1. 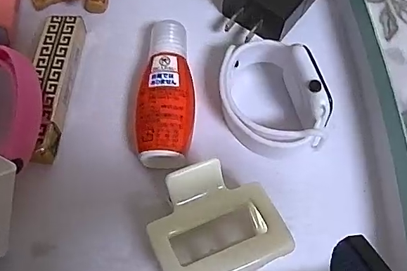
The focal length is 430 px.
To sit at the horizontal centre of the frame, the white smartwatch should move left.
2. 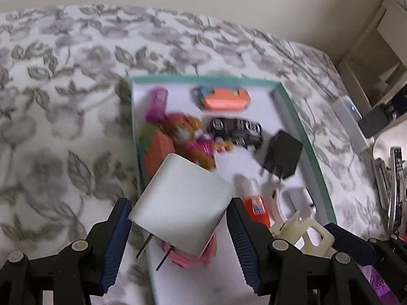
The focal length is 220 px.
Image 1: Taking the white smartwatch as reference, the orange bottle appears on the left side in the photo.
